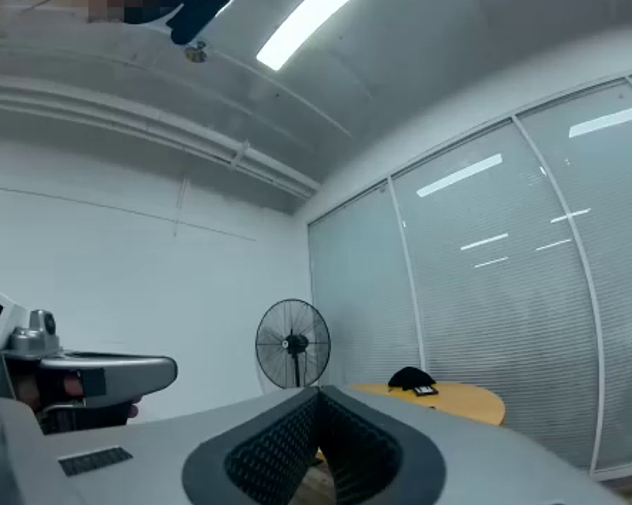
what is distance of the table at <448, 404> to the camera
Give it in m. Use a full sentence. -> The camera is separated from the table at <448, 404> by 0.66 metres.
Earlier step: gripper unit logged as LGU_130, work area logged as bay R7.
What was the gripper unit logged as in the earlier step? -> LGU_130
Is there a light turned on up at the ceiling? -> Yes, a bright light is glowing on the ceiling.
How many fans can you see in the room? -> Just one
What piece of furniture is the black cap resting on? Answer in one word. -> Table
